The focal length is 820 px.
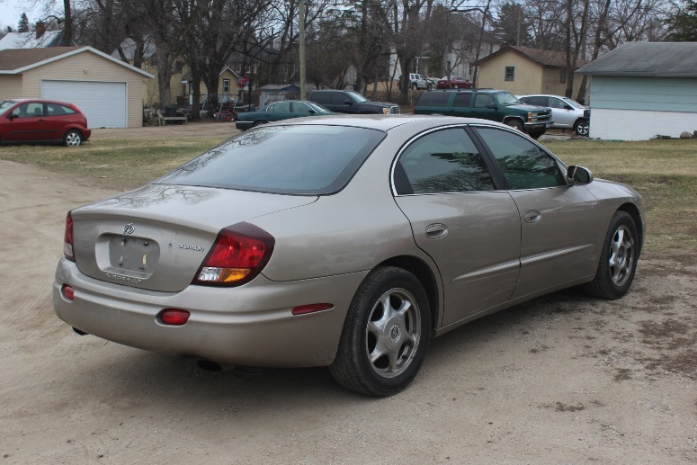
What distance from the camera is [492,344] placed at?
212 inches

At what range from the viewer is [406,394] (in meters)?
4.47

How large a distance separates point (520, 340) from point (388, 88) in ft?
206

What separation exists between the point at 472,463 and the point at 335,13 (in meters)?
53.2

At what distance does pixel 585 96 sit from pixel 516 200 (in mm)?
52427

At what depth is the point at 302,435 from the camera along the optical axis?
3.91 m

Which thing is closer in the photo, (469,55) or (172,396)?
(172,396)

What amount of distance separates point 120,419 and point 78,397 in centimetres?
46

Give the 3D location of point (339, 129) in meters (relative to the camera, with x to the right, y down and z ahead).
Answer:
(-0.06, -0.64, 5.07)

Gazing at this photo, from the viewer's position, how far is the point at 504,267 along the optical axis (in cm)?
518

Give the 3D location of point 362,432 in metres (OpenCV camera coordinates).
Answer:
(0.07, 0.97, 3.95)

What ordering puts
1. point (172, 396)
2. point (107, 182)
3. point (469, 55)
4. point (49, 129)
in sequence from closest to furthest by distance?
1. point (172, 396)
2. point (107, 182)
3. point (49, 129)
4. point (469, 55)

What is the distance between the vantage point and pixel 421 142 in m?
4.99

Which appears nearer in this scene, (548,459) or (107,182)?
(548,459)

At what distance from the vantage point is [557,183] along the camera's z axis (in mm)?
5868

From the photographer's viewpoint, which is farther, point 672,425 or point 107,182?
point 107,182

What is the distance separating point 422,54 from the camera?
188ft

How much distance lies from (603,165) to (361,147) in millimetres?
13818

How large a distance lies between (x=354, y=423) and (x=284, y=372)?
86 centimetres

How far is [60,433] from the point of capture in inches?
155

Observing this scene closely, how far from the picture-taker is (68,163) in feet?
65.2

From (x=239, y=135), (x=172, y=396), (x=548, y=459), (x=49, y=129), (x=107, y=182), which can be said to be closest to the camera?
(x=548, y=459)

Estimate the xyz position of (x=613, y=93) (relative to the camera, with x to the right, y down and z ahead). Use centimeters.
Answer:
(944, -496, 2904)
